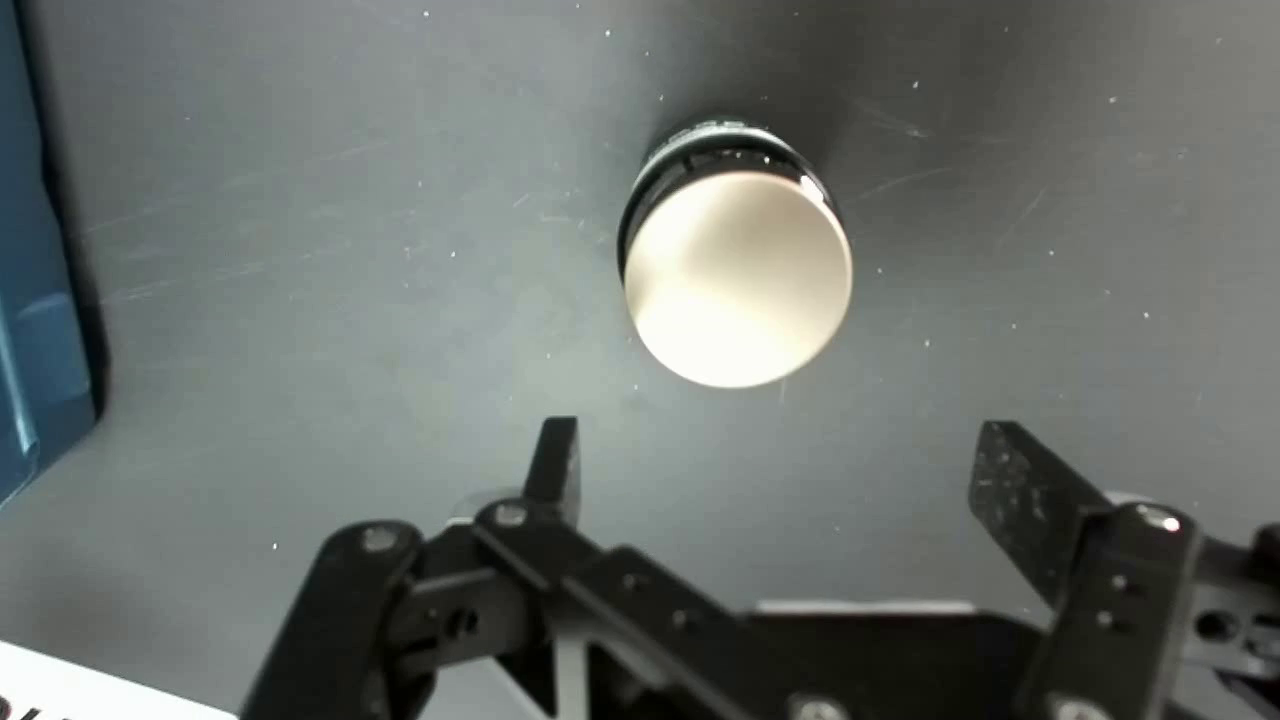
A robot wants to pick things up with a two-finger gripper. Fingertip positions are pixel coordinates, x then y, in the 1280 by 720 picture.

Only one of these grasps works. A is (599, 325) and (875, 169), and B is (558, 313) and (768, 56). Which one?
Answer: A

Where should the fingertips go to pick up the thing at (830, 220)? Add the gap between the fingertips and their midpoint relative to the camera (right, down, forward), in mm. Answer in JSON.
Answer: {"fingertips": [[586, 278], [870, 217]], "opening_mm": 80, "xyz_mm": [23, -32, 205]}

